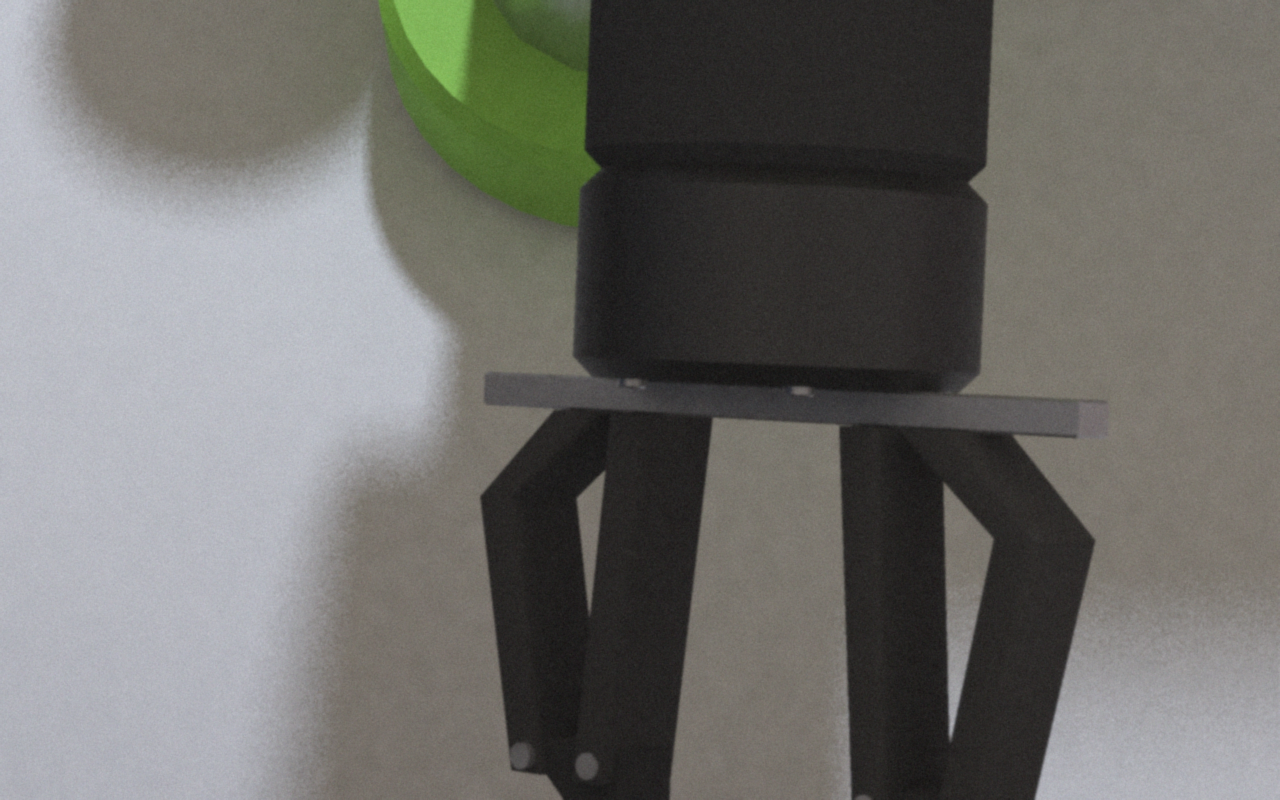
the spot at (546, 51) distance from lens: 747mm
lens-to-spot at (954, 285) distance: 467mm
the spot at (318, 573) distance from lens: 725mm
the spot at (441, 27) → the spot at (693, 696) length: 185mm
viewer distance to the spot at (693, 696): 709mm
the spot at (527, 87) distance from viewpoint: 745mm
